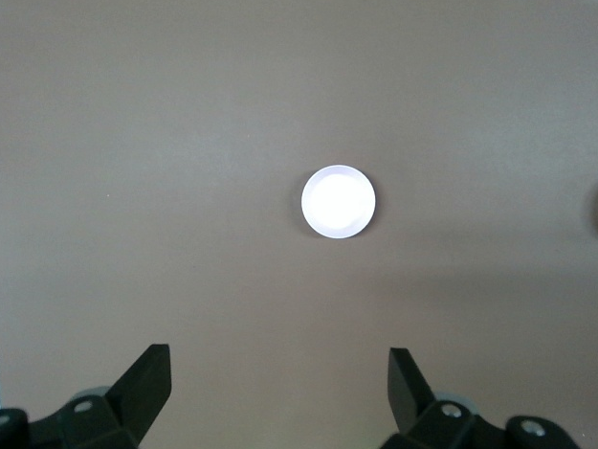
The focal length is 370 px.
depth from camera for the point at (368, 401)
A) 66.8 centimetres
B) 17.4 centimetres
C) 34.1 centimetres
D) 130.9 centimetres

A) 66.8 centimetres

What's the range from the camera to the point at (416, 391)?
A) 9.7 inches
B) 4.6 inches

B) 4.6 inches

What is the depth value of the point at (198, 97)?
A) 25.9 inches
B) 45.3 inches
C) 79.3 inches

A) 25.9 inches

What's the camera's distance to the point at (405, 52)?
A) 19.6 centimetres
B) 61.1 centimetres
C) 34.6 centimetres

B) 61.1 centimetres

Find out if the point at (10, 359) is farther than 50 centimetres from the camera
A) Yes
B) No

A) Yes

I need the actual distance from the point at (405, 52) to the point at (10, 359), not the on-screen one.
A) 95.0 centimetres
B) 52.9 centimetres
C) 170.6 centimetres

A) 95.0 centimetres

